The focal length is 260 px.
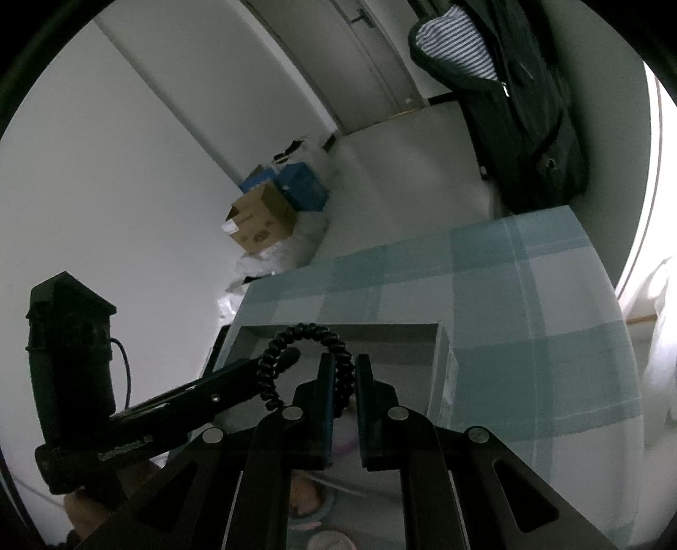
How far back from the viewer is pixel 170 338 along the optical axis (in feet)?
2.77

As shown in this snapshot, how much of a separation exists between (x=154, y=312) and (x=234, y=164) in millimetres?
866

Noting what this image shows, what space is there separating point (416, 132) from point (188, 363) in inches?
72.23

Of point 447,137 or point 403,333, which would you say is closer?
point 403,333

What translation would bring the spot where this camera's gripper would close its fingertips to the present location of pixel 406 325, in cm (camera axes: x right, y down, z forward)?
(3.3, -1.9, 1.1)

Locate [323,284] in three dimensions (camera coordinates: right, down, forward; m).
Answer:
(-0.026, -0.011, 0.301)

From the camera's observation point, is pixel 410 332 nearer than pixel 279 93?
Yes

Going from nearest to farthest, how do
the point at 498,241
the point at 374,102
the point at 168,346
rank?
the point at 498,241
the point at 168,346
the point at 374,102

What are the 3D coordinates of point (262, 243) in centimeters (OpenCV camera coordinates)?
(-36.7, -22.5, 109.5)

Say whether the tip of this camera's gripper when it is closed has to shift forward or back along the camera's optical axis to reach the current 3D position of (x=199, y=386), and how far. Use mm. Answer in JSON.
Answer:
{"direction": "back", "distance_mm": 21}

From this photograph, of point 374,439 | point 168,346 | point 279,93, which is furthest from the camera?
point 279,93

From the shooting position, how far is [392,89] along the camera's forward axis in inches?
65.72

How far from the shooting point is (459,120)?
130.4cm

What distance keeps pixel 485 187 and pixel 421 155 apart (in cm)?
52.0

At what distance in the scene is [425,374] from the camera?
17.2 centimetres

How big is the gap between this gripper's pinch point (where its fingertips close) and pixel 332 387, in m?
0.04

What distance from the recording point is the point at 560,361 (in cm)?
12.4

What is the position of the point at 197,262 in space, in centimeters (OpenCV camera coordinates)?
(-62.8, -13.6, 98.0)

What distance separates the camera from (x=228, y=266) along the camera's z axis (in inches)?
43.79

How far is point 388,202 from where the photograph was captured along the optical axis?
110.0 centimetres

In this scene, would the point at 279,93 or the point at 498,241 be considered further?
the point at 279,93

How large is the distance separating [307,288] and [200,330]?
0.87 m

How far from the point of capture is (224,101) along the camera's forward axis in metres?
1.10

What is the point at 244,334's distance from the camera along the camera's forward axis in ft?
0.74

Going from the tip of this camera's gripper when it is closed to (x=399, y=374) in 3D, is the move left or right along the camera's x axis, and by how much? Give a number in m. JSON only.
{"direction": "right", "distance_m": 0.038}

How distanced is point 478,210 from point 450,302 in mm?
767

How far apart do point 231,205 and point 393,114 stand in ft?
5.48
